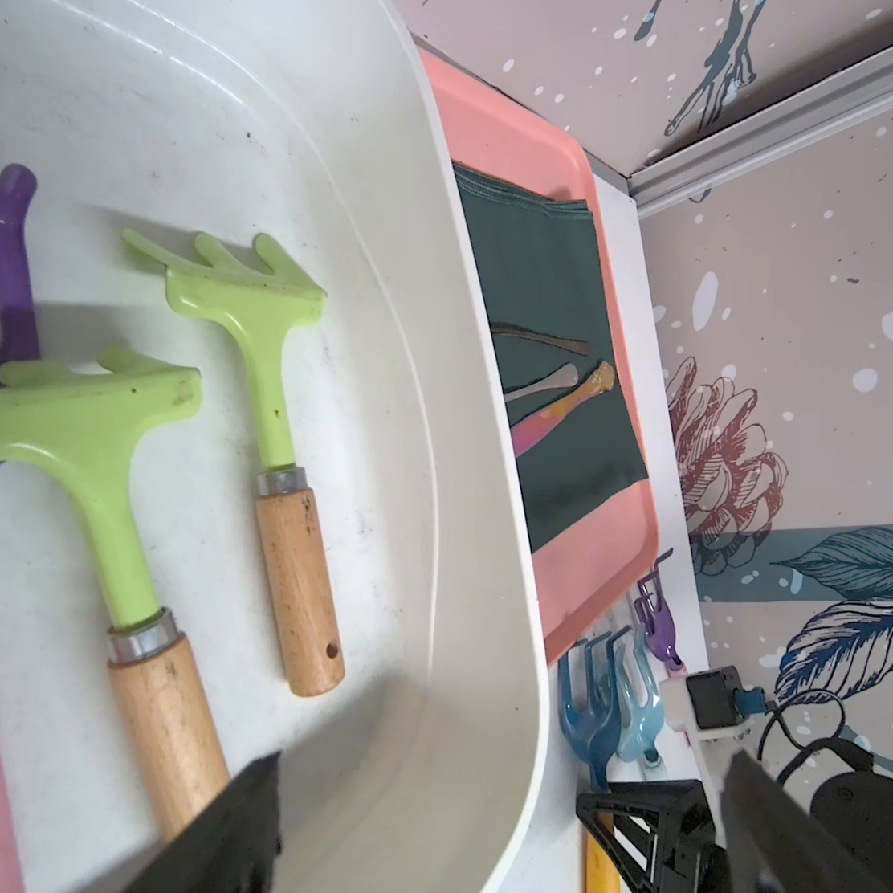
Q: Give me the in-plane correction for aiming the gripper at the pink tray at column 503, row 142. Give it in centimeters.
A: right 0.2; up 11.2
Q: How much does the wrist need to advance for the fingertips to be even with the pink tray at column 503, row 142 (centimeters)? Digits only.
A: 42.2
